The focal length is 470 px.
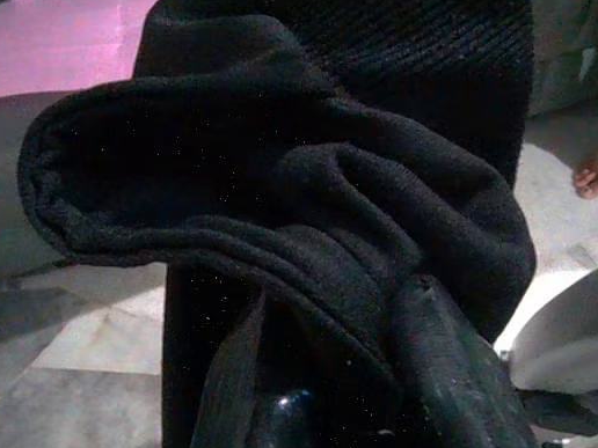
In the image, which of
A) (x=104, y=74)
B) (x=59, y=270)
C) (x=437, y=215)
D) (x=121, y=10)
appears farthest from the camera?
(x=59, y=270)

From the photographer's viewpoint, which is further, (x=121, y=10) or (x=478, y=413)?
(x=121, y=10)

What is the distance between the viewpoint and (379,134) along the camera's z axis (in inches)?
3.24

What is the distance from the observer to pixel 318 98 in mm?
80

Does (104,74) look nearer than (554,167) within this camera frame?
Yes

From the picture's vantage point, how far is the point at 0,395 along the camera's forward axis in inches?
34.59

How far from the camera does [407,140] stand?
0.082 m

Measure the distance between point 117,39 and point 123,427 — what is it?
25.96 inches

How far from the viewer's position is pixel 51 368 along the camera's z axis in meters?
0.898

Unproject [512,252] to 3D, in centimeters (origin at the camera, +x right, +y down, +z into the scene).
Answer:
(3.9, 0.5, 8.6)

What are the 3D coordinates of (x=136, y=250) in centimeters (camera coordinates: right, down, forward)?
(-2.3, 0.4, 6.7)

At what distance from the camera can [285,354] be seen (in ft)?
0.202

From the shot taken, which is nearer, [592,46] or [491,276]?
[491,276]

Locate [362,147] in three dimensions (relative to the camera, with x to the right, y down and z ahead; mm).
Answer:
(11, -13, 83)

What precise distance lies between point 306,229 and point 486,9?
5.2 centimetres

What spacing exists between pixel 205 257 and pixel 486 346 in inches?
1.62

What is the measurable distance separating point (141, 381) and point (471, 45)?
90.2 centimetres

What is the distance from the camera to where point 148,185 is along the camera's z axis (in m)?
0.080

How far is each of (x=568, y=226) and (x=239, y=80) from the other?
105.4cm

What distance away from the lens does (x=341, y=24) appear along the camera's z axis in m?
0.087

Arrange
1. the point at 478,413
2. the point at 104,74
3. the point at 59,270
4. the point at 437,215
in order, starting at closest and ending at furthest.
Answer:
the point at 478,413
the point at 437,215
the point at 104,74
the point at 59,270

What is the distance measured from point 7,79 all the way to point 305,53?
746 millimetres

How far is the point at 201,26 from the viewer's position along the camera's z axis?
0.091 meters
